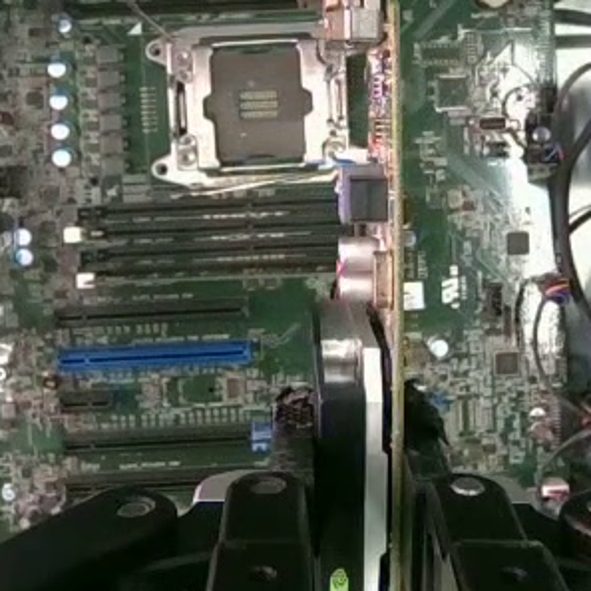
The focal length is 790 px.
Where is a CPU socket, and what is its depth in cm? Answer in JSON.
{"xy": [255, 88], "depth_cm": 36.8}
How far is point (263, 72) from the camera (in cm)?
36.7
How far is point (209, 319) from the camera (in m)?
0.37
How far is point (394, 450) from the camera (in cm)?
12.9
